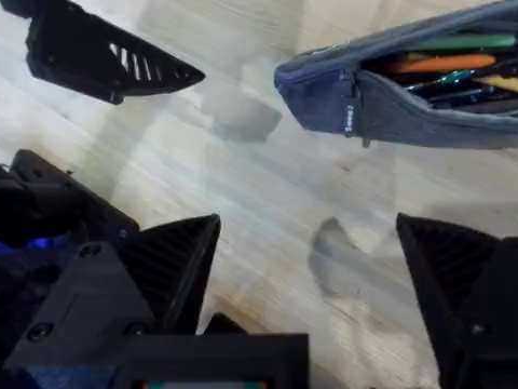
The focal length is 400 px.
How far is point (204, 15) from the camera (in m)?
0.436
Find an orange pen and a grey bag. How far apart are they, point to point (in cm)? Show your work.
Orange pen: at (468, 61), depth ~ 30.6 cm
Grey bag: at (344, 101), depth ~ 32.6 cm
Gap in the image plane ~ 9.8 cm
Depth gap = 32.6 - 30.6 = 2.0 cm
Total distance = sqrt(gap in the image plane**2 + depth gap**2) = sqrt(9.8**2 + 2.0**2) = 10.0 cm
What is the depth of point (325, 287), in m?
0.392
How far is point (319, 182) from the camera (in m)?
0.396
